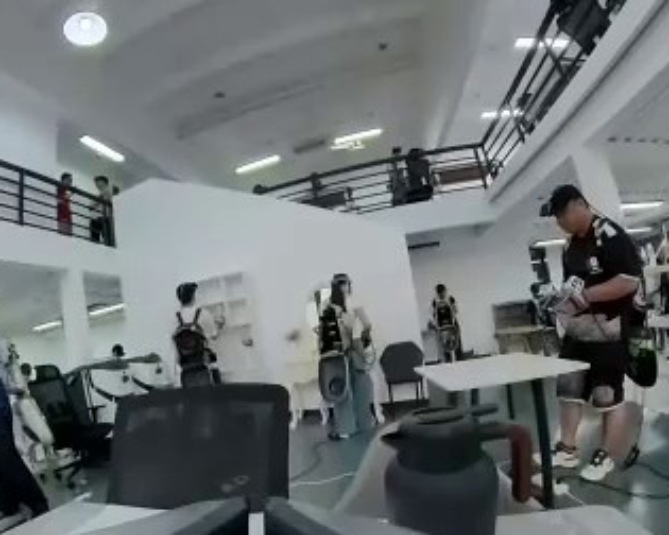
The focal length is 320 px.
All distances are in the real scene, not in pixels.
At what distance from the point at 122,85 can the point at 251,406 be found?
6.683m

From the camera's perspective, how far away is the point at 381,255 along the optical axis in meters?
3.691

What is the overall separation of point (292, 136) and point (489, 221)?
4.828 meters

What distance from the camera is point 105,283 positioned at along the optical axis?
4.332 m

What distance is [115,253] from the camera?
4064mm

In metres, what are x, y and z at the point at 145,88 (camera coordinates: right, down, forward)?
(-3.228, -3.505, 5.149)

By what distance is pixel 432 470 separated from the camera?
0.291m

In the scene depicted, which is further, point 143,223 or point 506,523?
point 143,223

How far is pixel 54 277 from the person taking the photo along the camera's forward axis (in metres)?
3.419

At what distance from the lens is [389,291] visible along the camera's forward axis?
3592 millimetres

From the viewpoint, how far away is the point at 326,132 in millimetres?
7744

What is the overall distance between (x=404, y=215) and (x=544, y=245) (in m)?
2.726

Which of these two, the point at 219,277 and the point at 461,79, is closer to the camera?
the point at 219,277

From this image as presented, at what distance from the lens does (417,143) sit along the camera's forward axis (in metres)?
7.653

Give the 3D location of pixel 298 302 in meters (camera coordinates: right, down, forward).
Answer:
(-0.400, 0.387, 3.608)

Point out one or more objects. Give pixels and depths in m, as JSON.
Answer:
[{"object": "jug", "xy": [440, 476], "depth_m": 0.287}]

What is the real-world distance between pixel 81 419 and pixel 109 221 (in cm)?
326.9

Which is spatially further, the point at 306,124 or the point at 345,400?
the point at 306,124
